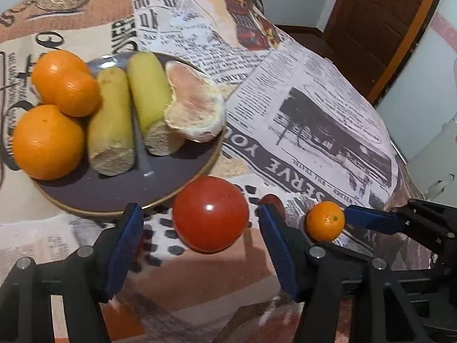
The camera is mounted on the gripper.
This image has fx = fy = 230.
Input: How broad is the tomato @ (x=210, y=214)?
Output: That'd be about 4.9 centimetres.
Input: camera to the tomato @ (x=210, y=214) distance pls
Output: The camera is 12.5 centimetres from the tomato @ (x=210, y=214).
